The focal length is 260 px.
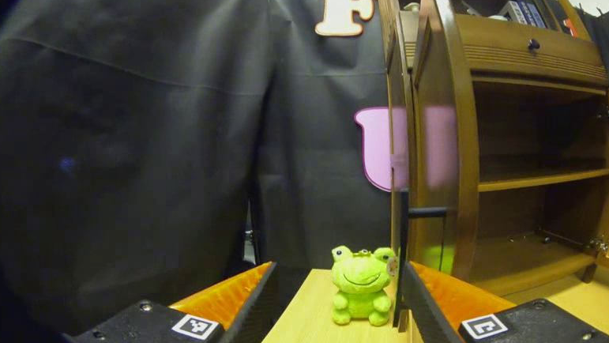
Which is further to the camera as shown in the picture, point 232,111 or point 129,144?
point 232,111

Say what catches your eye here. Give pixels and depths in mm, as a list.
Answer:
- green frog plush (359, 296): 480 mm

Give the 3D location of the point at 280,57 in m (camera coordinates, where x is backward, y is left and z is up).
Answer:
(-0.745, 0.089, 0.418)

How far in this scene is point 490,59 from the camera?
308mm

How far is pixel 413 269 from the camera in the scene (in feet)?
0.432

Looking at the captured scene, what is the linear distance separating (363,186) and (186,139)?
0.545m

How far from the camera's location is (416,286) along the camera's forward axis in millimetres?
113

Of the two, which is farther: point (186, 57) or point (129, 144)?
point (186, 57)

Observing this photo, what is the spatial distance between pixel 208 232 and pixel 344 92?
60.6cm

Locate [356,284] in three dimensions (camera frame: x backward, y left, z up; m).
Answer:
(-0.466, -0.098, -0.265)

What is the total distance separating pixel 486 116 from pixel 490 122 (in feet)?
0.088

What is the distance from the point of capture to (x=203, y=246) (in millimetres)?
479

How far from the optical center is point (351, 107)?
0.762 m

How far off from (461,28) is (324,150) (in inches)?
22.10

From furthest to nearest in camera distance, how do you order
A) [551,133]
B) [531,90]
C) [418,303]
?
[551,133] > [531,90] > [418,303]

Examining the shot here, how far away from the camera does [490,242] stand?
0.618 m

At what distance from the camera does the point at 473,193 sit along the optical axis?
0.428ft

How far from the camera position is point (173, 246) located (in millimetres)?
415
